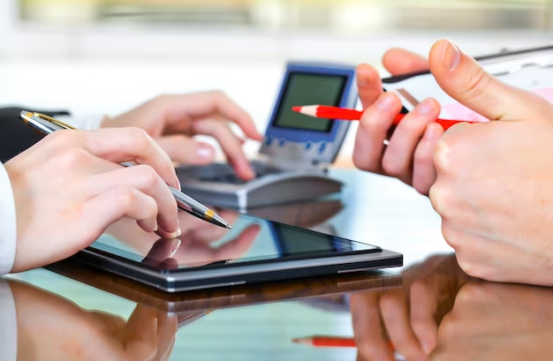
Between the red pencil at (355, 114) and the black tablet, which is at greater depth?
the red pencil
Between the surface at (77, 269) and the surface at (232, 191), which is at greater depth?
the surface at (232, 191)
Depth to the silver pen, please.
roughly 28.3in
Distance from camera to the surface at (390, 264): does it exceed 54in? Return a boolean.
false
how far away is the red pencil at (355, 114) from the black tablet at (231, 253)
roughly 6.9in
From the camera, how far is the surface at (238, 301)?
roughly 25.4in
